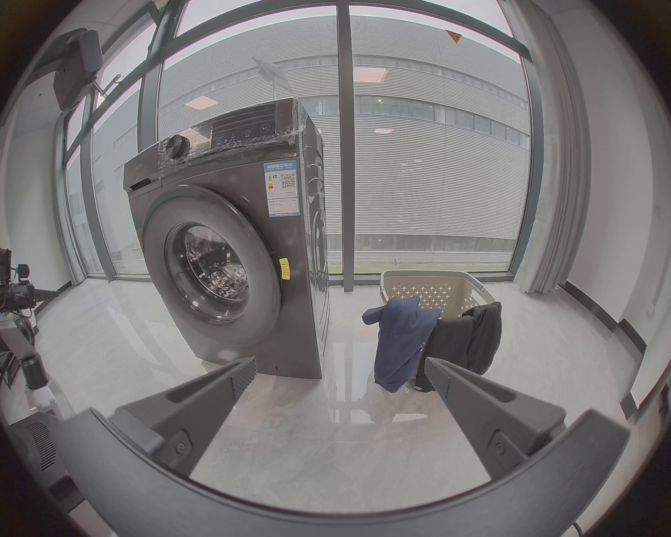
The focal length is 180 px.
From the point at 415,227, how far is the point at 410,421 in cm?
108.0

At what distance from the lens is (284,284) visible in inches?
16.96

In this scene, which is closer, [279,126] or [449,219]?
[279,126]

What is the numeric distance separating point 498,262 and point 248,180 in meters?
1.81

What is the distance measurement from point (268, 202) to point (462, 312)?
785mm

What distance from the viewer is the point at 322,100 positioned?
796 millimetres

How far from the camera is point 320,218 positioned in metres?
0.58

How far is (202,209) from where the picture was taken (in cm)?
32.6

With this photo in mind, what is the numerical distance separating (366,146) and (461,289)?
91.8cm

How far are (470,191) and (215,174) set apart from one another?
1412 mm

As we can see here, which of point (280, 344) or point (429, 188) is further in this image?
point (429, 188)

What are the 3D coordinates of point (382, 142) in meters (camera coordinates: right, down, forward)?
(0.273, -0.741, 0.930)

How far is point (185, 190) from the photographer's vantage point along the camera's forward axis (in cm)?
30.8

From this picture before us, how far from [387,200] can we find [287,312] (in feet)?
3.08

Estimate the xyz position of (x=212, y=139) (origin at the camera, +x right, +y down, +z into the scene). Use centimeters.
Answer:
(-25.5, -26.6, 28.2)

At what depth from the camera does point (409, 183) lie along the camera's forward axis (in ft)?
3.37

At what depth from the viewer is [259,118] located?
269mm

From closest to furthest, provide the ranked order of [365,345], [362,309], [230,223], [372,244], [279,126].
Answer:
[279,126], [230,223], [365,345], [362,309], [372,244]

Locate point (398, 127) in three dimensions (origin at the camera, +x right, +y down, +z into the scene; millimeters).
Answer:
(374, -837, 880)

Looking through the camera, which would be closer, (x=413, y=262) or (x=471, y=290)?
(x=471, y=290)

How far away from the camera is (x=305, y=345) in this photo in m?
0.53

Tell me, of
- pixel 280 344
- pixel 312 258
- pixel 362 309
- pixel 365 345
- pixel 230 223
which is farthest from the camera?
pixel 362 309

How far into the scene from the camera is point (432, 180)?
1.01 meters
